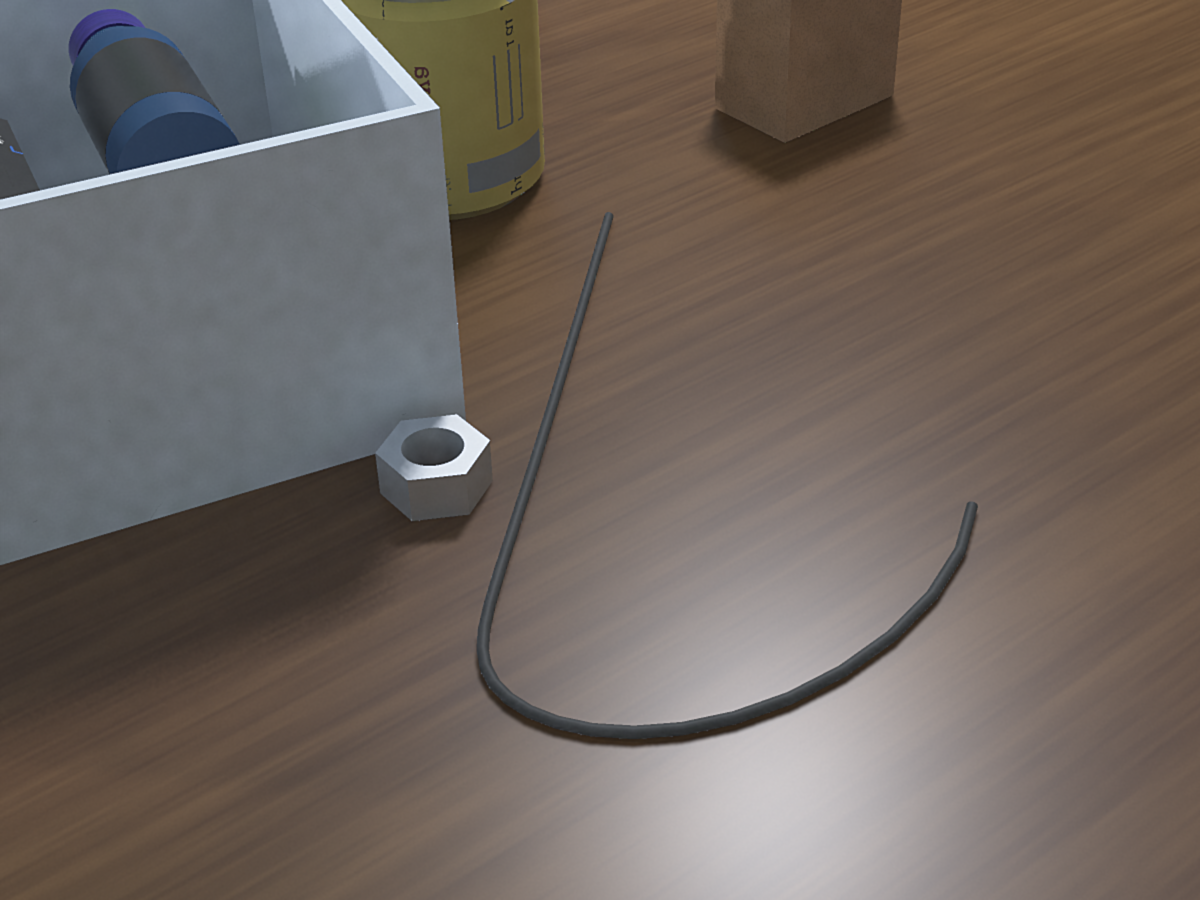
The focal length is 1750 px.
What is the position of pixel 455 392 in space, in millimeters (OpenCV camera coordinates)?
(-49, -19, 590)

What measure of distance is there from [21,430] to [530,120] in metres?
0.264

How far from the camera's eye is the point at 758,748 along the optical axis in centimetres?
47.9

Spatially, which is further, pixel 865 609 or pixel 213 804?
pixel 865 609

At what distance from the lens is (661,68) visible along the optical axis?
82.0cm

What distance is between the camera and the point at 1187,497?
0.561 m

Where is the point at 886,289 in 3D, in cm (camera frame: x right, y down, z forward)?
(10.9, -6.1, 66.3)

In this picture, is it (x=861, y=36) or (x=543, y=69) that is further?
(x=543, y=69)

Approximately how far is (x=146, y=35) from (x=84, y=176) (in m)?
0.108

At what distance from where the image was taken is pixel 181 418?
54.7 centimetres

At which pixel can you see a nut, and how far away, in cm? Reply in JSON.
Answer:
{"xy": [434, 467], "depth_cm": 55.4}

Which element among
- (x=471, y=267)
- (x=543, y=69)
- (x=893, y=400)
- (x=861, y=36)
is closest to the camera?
(x=893, y=400)

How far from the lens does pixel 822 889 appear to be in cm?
44.1

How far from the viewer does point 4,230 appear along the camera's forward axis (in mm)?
487

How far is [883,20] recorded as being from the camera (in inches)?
29.99

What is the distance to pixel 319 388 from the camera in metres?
0.564

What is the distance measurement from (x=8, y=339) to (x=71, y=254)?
0.104 feet

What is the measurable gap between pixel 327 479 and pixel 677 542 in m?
0.120
